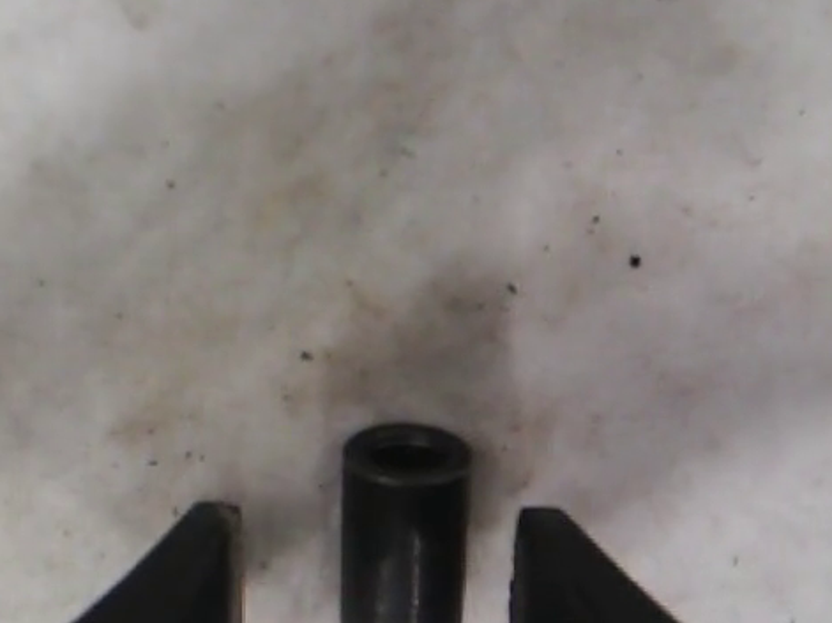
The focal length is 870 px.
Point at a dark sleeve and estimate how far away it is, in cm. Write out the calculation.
Pixel: (405, 576)
Edge pixels: (341, 556), (465, 562)
Span in the image = √((465 − 341)² + (562 − 556)²) = 124 px
Physical span ≈ 1.7 cm
Distance from the camera = focal length × physical span ÷ span in the image = 870 × 1.7 ÷ 124 = 11.9 cm
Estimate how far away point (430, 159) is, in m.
0.112
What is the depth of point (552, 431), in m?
0.127
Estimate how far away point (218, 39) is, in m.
0.104
